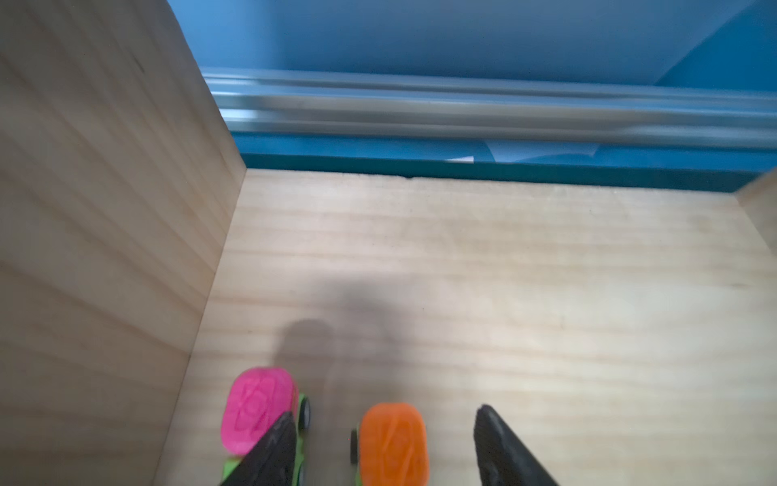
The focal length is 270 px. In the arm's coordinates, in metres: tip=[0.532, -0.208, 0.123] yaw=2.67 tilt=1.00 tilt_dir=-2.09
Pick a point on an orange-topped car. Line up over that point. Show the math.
Orange-topped car: pixel (389, 456)
Where the gripper would land: (378, 426)
Error right in the image ≈ 0.003 m
Error up in the image ≈ -0.008 m
Image right, in the arm's axes = (cos(yaw), sin(yaw)) = (cos(2.67), sin(2.67)) = (-0.891, 0.454)
Image up, in the arm's axes = (-sin(yaw), cos(yaw)) = (-0.454, -0.891)
Move = error right · image right + error up · image up = 0.003 · (-0.891, 0.454) + (-0.008) · (-0.454, -0.891) = (0.001, 0.008) m
Target = tip + move = (0.532, -0.208) + (0.001, 0.008) = (0.533, -0.200) m
Distance to move = √(0.001² + 0.008²) = 0.008 m
Lined up already (within 0.02 m)? 0.008 < 0.02, so yes
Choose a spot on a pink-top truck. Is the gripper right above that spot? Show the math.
Pink-top truck: pixel (265, 393)
Where the gripper would land: (378, 426)
Error right in the image ≈ -0.045 m
Error up in the image ≈ 0.012 m
Image right, in the arm's axes = (cos(yaw), sin(yaw)) = (cos(2.67), sin(2.67)) = (-0.891, 0.454)
Image up, in the arm's axes = (-sin(yaw), cos(yaw)) = (-0.454, -0.891)
Move = error right · image right + error up · image up = -0.045 · (-0.891, 0.454) + 0.012 · (-0.454, -0.891) = (0.035, -0.031) m
Target = tip + move = (0.532, -0.208) + (0.035, -0.031) = (0.567, -0.239) m
Distance to move = √(0.035² + (-0.031)²) = 0.047 m
Lined up (within 0.02 m)? 0.047 ≥ 0.02, so no
